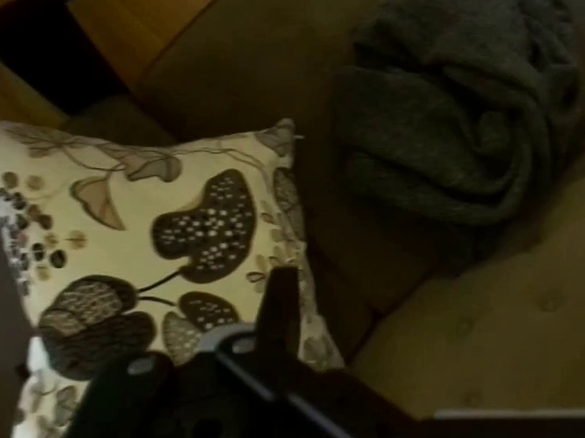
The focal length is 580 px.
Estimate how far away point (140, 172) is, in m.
0.690
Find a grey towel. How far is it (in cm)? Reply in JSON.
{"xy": [459, 91], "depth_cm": 80.9}
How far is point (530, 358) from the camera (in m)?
0.700
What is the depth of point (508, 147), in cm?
78.7
